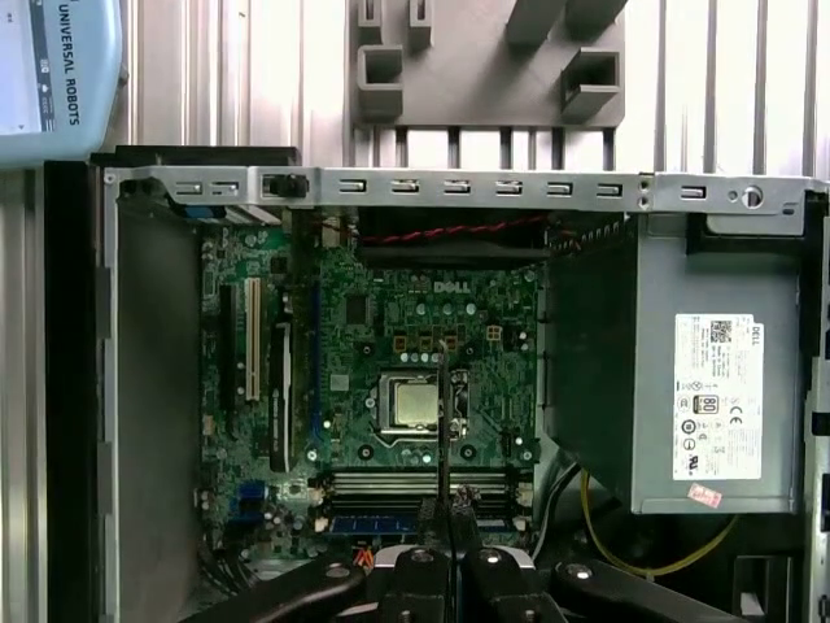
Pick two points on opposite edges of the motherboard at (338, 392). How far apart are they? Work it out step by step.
Actual size ≈ 24.3 cm
Endpoints: (202, 391), (536, 394)
Apparent size = √((536 − 202)² + (394 − 391)²) = 334 px
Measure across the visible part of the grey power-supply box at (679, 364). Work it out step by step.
Actual size ≈ 14.4 cm
Endpoints: (553, 361), (799, 368)
Apparent size = √((799 − 553)² + (368 − 361)²) = 246 px
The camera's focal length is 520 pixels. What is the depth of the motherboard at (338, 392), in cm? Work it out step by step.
Depth = focal length × actual size / apparent size = 520 × 24.3 / 334 = 37.8 cm
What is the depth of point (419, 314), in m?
0.375
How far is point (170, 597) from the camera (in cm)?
32.4
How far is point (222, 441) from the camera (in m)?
0.372
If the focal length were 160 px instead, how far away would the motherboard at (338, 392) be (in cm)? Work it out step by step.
Depth = focal length × actual size / apparent size = 160 × 24.3 / 334 = 11.6 cm
